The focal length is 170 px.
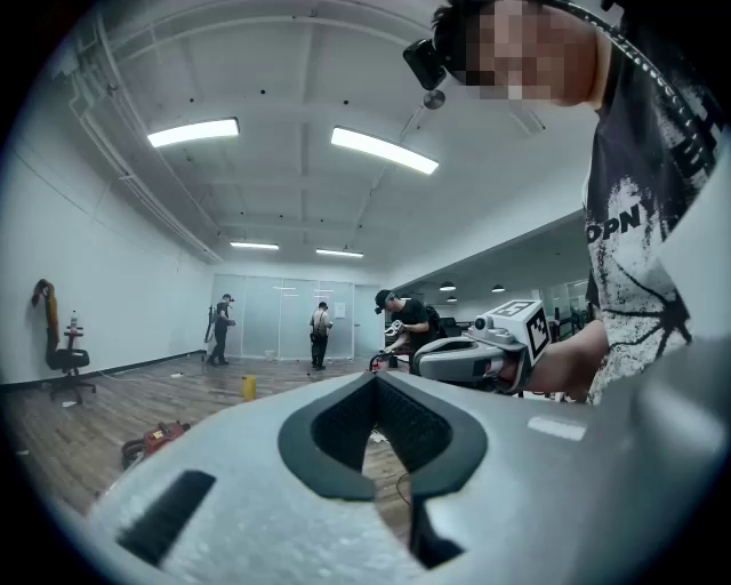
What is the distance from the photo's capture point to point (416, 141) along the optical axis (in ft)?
6.115

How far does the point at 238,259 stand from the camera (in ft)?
14.891

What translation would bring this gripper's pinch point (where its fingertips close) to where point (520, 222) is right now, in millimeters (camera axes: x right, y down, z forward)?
(2008, -981, 1688)

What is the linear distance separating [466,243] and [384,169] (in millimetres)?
1932

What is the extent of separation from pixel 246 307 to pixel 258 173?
3.595 meters

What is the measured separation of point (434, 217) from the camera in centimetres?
331.9

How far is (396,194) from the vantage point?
3170 millimetres

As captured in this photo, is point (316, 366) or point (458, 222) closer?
point (458, 222)

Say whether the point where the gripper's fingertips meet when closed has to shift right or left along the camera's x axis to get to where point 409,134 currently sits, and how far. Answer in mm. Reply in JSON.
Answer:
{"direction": "right", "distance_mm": 498}

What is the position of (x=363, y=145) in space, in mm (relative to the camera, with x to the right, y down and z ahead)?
(-94, -1887, 1840)

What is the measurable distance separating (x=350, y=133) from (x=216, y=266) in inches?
211.13

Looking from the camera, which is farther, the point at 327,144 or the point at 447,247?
the point at 447,247

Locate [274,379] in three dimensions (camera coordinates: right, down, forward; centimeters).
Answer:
(-197.8, 183.7, 302.9)

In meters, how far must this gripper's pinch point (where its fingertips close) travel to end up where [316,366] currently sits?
4.743

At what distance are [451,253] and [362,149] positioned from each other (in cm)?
233.8

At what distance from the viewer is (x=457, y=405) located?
2.48 inches

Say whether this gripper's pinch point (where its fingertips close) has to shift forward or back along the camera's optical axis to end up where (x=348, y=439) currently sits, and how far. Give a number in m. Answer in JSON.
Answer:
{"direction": "back", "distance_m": 0.037}

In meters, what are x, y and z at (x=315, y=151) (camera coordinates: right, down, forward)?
(-0.893, -2.261, 2.262)

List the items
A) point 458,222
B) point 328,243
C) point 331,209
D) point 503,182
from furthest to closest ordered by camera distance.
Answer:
point 328,243, point 331,209, point 458,222, point 503,182

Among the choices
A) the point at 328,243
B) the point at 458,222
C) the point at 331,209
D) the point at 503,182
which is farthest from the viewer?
the point at 328,243

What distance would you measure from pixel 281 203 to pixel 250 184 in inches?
30.94

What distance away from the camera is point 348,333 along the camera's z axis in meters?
5.167

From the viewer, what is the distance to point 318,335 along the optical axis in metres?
4.251

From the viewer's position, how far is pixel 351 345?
5.106 metres

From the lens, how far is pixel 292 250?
5.139 m

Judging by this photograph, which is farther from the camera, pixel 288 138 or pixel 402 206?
pixel 402 206

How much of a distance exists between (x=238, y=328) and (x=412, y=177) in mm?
5680
